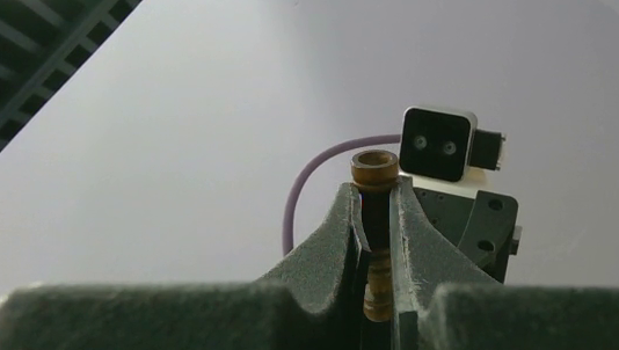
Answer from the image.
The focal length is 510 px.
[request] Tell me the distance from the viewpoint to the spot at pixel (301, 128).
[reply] The spot at pixel (301, 128) has a depth from the camera of 0.778 meters.
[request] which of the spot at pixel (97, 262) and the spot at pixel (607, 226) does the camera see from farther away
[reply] Of the spot at pixel (97, 262) and the spot at pixel (607, 226), the more remote from the camera is the spot at pixel (97, 262).
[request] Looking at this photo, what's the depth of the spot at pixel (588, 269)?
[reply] The range from the camera to the spot at pixel (588, 269) is 0.686 meters.
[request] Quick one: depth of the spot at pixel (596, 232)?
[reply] Looking through the camera, the spot at pixel (596, 232) is about 0.690 meters away.
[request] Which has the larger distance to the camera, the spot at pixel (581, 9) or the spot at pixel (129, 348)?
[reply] Comparing the spot at pixel (581, 9) with the spot at pixel (129, 348), the object at greater depth is the spot at pixel (581, 9).
